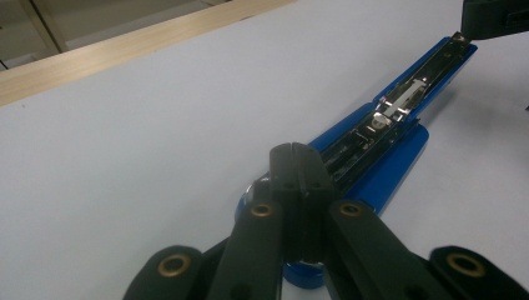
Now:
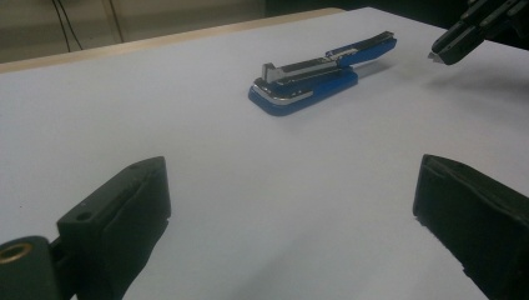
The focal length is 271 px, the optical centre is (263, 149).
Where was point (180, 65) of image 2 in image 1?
[90, 140]
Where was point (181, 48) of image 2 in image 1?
[95, 90]
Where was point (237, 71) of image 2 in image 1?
[204, 143]
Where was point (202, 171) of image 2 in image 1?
out of view
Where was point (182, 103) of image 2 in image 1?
[90, 278]
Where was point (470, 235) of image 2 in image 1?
on the gripper
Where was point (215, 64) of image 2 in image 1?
[159, 127]
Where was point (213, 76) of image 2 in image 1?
[159, 166]
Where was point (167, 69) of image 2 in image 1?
[63, 156]
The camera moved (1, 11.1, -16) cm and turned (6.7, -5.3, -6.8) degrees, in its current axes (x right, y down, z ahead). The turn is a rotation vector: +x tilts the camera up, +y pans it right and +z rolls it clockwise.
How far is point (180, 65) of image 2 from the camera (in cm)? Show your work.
Same point in image 1: (90, 140)
Lens distortion: small
Without the rotation = (90, 140) rotated by (-6.7, 5.3, 6.8) degrees = (124, 153)
Disparity in y = 153 - 65 = 88 px
Pixels from centre = 153 - 149 = 4 px
Depth = (focal length * move down - pixels from centre * move ahead) / disparity = (271 * 11.1 - 4 * (-16)) / 88 = (3008.1 - (-64)) / 88 = 3072.1 / 88 = 34.9 cm
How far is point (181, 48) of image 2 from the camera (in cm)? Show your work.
Same point in image 1: (95, 90)
Lens distortion: small
Without the rotation = (95, 90) rotated by (-6.7, 5.3, 6.8) degrees = (137, 108)
Disparity in y = 108 - 48 = 60 px
Pixels from centre = 108 - 149 = -41 px
Depth = (focal length * move down - pixels from centre * move ahead) / disparity = (271 * 11.1 - (-41) * (-16)) / 60 = (3008.1 - 656) / 60 = 2352.1 / 60 = 39.2 cm
